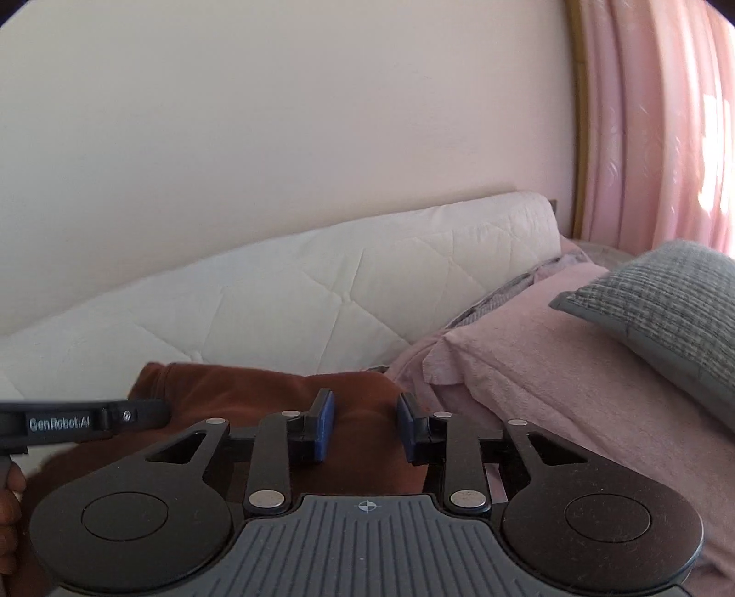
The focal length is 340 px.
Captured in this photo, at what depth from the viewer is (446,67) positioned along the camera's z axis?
24.08 inches

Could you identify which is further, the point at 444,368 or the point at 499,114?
the point at 499,114

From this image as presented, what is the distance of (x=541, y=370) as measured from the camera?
29.5 cm

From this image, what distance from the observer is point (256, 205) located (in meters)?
0.500

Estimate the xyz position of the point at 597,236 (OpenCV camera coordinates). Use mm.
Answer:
(914, -328, 1120)

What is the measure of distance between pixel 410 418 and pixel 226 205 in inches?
18.78

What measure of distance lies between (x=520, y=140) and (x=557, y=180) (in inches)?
11.57

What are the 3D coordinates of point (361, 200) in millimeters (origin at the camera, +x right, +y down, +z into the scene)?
(-10, -216, 605)

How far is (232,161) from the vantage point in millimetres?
455

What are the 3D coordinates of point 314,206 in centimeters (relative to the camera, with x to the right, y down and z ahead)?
(-8.9, -18.9, 55.8)

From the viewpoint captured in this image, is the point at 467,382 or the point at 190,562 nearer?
the point at 190,562

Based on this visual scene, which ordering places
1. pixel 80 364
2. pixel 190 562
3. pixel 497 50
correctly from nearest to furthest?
pixel 190 562 < pixel 80 364 < pixel 497 50

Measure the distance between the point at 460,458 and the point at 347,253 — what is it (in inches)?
14.32

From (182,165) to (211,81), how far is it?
0.456 feet

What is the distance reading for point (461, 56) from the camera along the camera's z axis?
2.041 ft

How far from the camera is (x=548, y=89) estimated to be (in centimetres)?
85.3

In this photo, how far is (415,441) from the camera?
0.098 metres

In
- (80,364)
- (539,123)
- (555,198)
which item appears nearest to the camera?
(80,364)

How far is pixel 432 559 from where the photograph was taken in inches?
1.71

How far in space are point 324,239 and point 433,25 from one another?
0.611 meters

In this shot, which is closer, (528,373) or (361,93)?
(528,373)

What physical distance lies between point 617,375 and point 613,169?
3.940ft

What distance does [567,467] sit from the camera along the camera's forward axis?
6.2 centimetres
